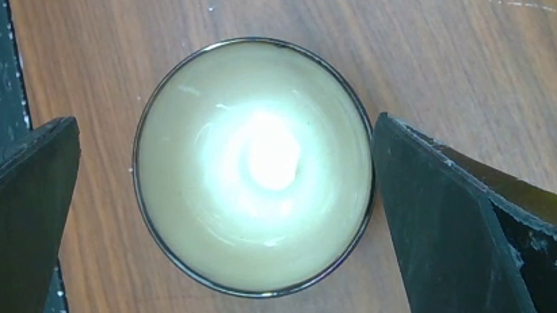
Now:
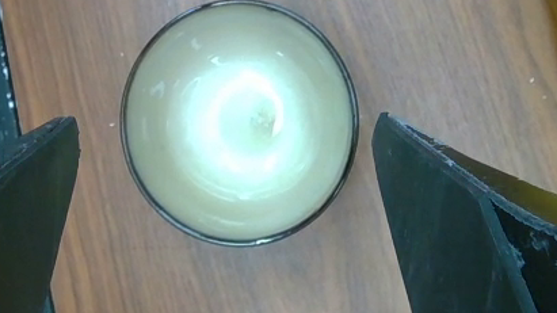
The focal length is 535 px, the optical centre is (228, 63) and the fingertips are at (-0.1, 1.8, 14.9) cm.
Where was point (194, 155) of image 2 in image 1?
[211, 201]
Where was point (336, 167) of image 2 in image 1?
[359, 206]
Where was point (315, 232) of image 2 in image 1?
[344, 278]
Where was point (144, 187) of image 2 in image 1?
[159, 238]
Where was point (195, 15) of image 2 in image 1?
[205, 55]
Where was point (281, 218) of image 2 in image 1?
[306, 264]
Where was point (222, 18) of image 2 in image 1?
[233, 57]
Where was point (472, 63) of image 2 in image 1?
[502, 90]
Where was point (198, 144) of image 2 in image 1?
[215, 189]
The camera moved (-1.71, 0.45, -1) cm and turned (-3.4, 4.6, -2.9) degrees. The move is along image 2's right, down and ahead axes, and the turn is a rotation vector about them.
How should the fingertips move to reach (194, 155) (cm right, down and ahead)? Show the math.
In image 1: (211, 201)
Lens distortion: small
Corrected for the turn = (211, 201) rotated by (3.4, -4.6, 2.9) degrees = (162, 166)
Parallax in x = 162 - 194 = -32 px
Pixels from centre = 162 - 228 = -66 px
Depth = (focal length · move right - pixels from centre · move ahead) / parallax = (535 · (-1.71) - (-66) · (-1)) / (-32) = (-914.85 - 66) / (-32) = -980.85 / (-32) = 30.7 cm
Right of the camera = (x - centre x) · depth / focal length = (194 - 228) · 30.7 / 535 = -2.0 cm
Down from the camera = (y - centre y) · depth / focal length = (155 - 63) · 30.7 / 535 = 5.3 cm
From the fingertips = (right, down, depth) - fingertips = (-2.0, 5.3, 30.7) - (-0.1, 1.8, 14.9) = (-1.9, 3.5, 15.8) cm
If I closed now, would that point be between the fingertips? no
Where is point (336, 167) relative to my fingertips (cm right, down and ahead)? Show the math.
In image 1: (359, 206)
Lens distortion: small
Corrected for the turn = (359, 206) rotated by (3.4, -4.6, 2.9) degrees = (306, 176)
Parallax in x = 306 - 336 = -30 px
Pixels from centre = 306 - 228 = 78 px
Depth = (focal length · move right - pixels from centre · move ahead) / parallax = (535 · (-1.71) - 78 · (-1)) / (-30) = (-914.85 - (-78)) / (-30) = -836.85 / (-30) = 27.9 cm
Right of the camera = (x - centre x) · depth / focal length = (336 - 228) · 27.9 / 535 = 5.6 cm
Down from the camera = (y - centre y) · depth / focal length = (167 - 63) · 27.9 / 535 = 5.4 cm
From the fingertips = (right, down, depth) - fingertips = (5.6, 5.4, 27.9) - (-0.1, 1.8, 14.9) = (5.7, 3.6, 13.0) cm
If I closed now, would that point be between the fingertips? no
